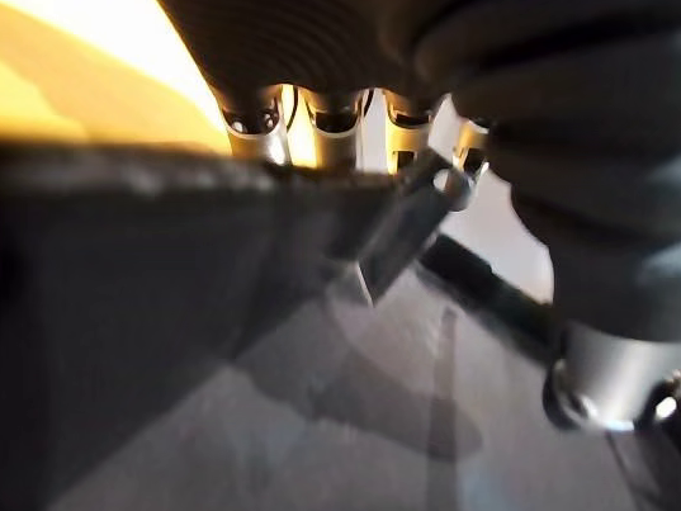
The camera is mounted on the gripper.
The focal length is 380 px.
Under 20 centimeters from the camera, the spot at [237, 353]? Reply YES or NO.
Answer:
YES
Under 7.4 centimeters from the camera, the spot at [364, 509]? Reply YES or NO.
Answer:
NO
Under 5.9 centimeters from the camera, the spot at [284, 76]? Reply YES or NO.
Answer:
NO
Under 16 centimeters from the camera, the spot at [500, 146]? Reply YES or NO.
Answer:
YES
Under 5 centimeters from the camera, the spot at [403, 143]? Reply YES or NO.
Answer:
NO
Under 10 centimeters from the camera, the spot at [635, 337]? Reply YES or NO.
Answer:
YES
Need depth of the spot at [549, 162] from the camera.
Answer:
roughly 6.0 centimeters
